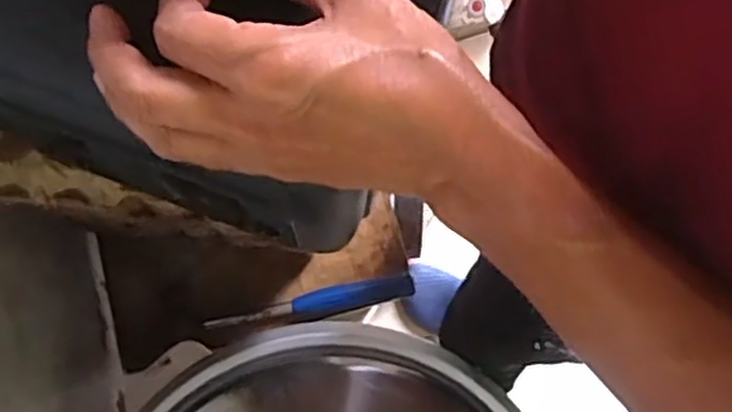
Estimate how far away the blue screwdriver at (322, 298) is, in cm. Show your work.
Opposite edges: (208, 328), (411, 277)
Real size across the view ≈ 24.6 cm
Apparent size = √((411 − 208)² + (328 − 277)²) = 209 px
Focal length ≈ 730 px
Depth = focal length × real size / apparent size = 730 × 24.6 / 209 = 85.9 cm
